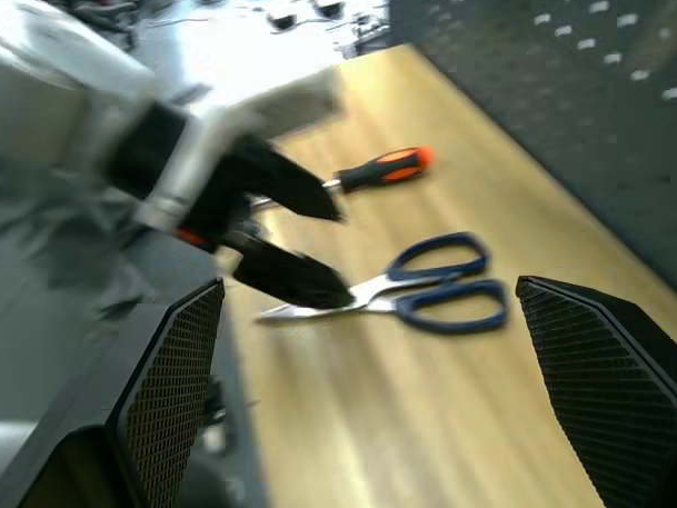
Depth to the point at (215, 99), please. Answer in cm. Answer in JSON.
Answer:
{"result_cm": 17.1}
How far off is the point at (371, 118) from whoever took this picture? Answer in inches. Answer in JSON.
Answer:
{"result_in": 18.1}
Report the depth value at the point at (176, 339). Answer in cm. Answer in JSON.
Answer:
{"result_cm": 7.5}
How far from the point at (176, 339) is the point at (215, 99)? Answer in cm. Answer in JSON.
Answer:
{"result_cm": 12.3}
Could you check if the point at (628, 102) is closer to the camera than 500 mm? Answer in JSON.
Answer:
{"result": true}
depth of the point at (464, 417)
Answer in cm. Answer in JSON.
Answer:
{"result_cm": 25.9}
